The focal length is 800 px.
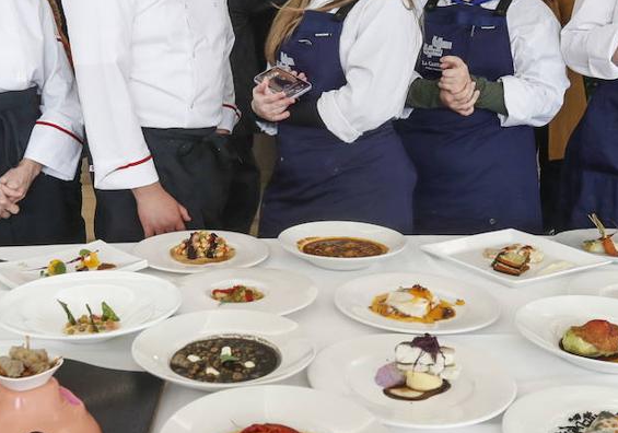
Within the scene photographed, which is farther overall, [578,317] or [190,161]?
[190,161]

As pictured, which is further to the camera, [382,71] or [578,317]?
[382,71]

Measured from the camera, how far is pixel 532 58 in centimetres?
259

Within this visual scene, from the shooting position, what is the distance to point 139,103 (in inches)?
90.9

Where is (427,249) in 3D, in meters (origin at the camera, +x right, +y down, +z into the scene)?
(0.26, 0.07, 1.88)

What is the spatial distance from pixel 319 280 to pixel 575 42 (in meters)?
1.18

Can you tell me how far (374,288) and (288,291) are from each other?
17 centimetres

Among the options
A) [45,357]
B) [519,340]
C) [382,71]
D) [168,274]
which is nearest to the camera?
[45,357]

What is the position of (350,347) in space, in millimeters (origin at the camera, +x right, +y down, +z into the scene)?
(64, 212, 1335)

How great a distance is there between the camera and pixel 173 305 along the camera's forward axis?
148 cm

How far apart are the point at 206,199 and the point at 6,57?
71cm

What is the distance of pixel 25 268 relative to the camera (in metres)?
1.71

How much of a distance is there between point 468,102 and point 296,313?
1155 mm

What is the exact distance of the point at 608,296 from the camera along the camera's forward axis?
1.63 meters

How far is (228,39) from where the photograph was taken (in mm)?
2495

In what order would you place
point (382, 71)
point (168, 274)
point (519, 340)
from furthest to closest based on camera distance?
point (382, 71), point (168, 274), point (519, 340)

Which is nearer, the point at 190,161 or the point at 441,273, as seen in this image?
the point at 441,273

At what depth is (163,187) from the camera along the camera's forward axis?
2.34 m

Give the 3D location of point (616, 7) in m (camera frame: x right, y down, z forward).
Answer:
(0.87, -0.60, 2.39)

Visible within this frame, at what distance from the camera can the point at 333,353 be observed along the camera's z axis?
131 centimetres

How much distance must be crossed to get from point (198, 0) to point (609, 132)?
1264 millimetres

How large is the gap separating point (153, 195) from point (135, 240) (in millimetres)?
206

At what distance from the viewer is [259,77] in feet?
7.75
